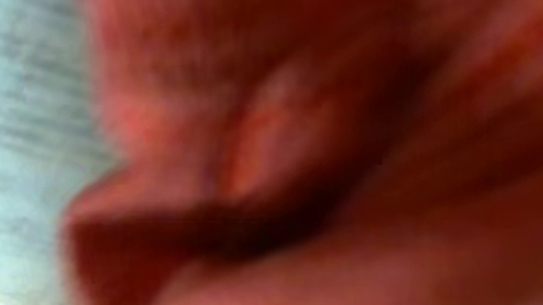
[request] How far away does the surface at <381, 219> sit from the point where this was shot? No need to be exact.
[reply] 7 centimetres
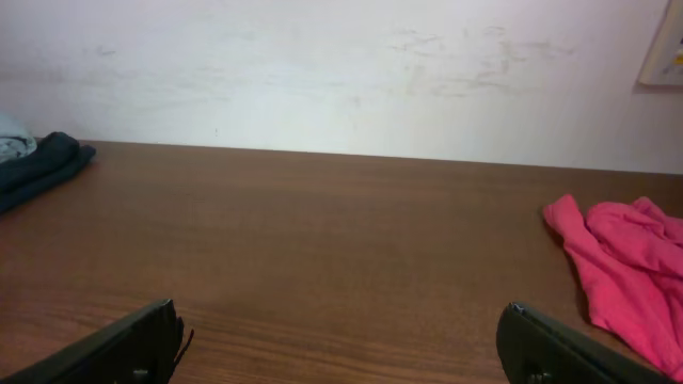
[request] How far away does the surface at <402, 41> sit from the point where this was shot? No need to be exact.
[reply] 53 centimetres
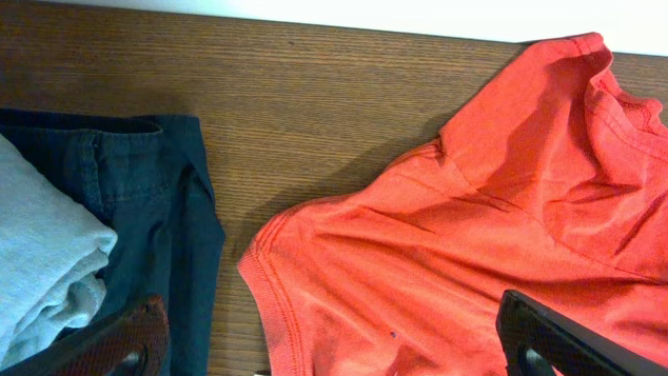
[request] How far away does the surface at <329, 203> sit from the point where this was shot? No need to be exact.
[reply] 23 centimetres
